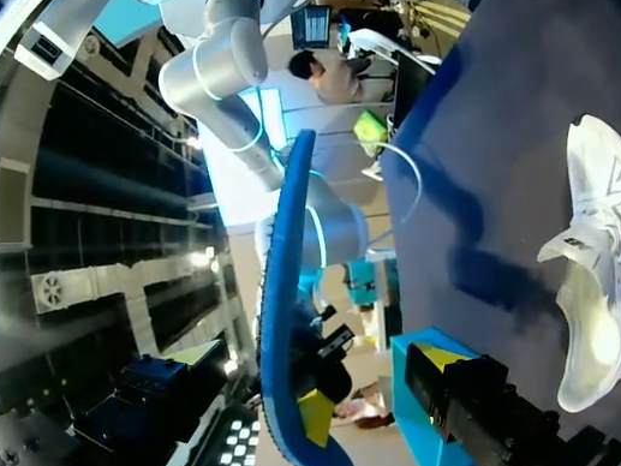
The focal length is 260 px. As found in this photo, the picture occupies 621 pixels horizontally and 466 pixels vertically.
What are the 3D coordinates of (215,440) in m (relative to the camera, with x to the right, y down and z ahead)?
(-2.200, 4.614, 4.007)

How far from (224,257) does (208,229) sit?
33.34 inches

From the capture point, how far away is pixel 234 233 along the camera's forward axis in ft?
7.810

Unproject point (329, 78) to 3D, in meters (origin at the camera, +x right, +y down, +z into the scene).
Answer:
(0.130, -1.109, 1.577)

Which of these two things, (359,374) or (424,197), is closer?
(424,197)

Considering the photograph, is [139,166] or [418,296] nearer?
[418,296]

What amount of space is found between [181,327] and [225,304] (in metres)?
1.734

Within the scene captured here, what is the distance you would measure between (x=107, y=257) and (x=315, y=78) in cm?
398.3

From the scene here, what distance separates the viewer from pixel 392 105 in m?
1.813

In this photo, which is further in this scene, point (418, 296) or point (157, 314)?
point (157, 314)

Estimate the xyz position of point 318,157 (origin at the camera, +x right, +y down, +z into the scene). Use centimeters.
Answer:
(7.2, -66.5, 218.1)

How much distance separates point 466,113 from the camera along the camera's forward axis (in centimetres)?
39.1

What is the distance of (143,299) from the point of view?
12.511 feet

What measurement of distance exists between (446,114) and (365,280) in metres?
1.363

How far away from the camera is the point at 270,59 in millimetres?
2195

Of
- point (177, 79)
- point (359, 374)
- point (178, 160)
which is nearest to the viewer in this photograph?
point (177, 79)

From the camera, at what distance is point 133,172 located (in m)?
3.915

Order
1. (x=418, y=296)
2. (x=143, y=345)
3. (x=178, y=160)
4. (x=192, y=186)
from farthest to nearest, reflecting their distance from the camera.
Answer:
(x=192, y=186) > (x=178, y=160) > (x=143, y=345) > (x=418, y=296)

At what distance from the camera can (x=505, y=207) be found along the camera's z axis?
33.7 centimetres

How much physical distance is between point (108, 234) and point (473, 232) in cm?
465.1

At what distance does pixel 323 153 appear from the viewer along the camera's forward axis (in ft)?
7.108

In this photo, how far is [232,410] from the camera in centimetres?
511.6

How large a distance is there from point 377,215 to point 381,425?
6.385ft
